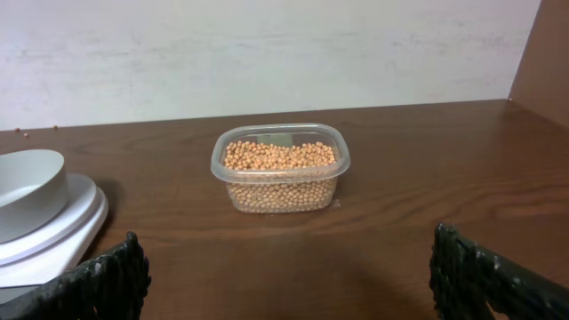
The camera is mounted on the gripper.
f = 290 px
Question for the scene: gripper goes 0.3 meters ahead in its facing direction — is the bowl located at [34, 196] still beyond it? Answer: no
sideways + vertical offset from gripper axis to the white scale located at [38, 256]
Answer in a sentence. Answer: The gripper should go 0.238 meters to the left and 0.132 meters down.
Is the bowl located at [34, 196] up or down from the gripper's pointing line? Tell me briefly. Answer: You'd move down.
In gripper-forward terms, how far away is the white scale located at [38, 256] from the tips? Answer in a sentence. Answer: In the gripper's forward direction, the gap from the tips to the white scale measures 0.140 meters.
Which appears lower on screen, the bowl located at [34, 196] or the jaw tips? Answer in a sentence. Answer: In the photo, the jaw tips appear lower than the bowl located at [34, 196].
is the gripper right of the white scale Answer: yes
